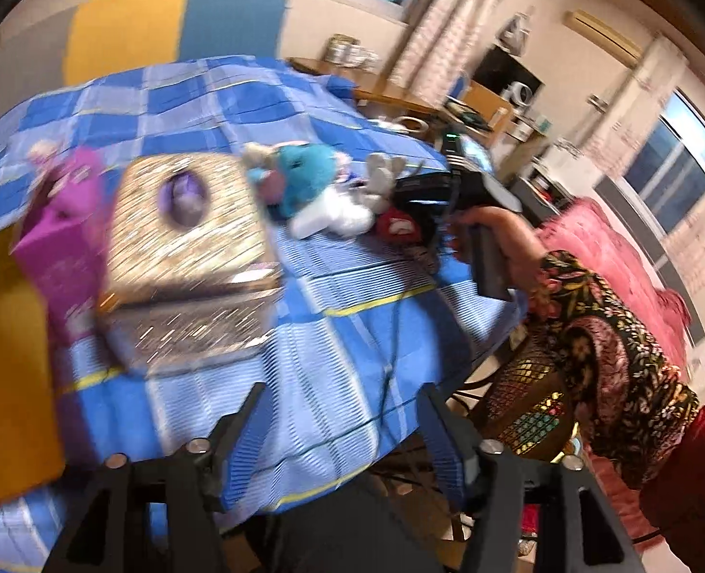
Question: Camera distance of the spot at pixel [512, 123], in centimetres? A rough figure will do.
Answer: 174 centimetres

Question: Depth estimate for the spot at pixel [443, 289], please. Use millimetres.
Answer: 385 millimetres

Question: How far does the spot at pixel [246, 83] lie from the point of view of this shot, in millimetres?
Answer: 545 millimetres

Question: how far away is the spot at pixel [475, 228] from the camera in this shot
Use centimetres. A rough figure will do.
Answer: 29 centimetres

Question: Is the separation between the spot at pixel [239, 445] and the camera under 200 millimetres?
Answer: yes

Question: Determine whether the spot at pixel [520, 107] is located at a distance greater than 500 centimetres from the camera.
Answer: no

